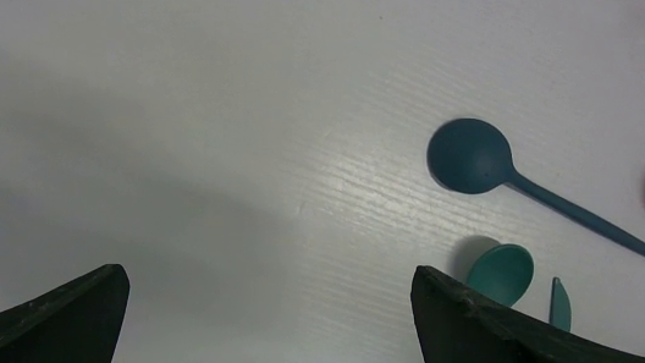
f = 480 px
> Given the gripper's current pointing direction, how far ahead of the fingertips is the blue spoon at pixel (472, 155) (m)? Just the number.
0.109
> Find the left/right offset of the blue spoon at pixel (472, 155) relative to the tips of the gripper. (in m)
0.107 to the right
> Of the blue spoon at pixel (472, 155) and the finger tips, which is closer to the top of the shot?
the blue spoon at pixel (472, 155)
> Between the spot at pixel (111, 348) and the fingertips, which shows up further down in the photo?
the spot at pixel (111, 348)
